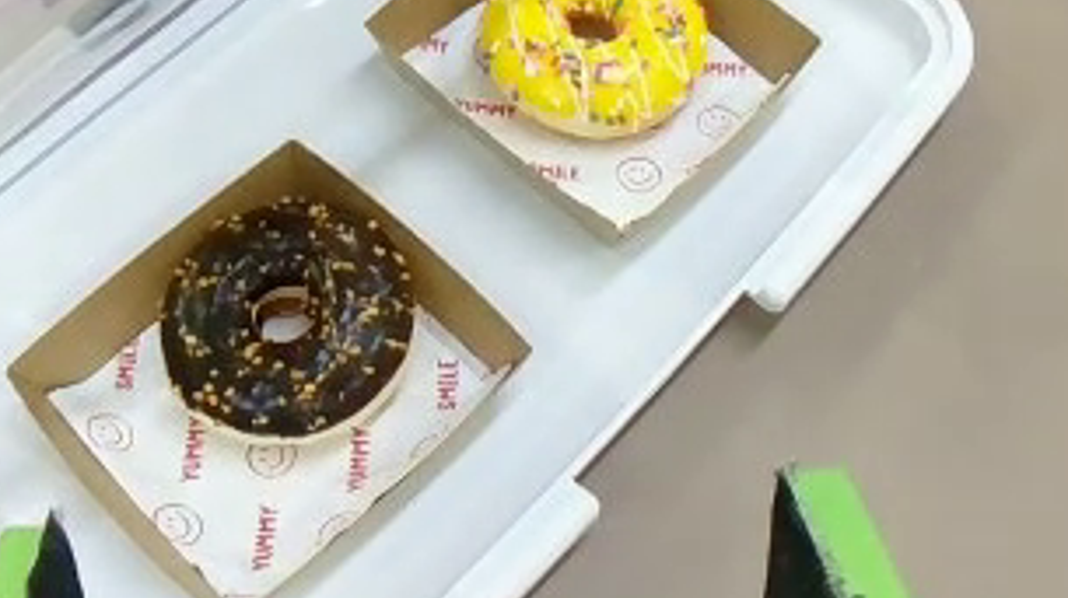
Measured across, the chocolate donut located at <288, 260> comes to 9.3 centimeters.
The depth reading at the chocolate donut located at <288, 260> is 46.4 centimeters.
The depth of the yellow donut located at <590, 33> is 52.2 centimeters.
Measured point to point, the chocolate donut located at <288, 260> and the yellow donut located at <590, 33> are 16.0 centimeters apart.
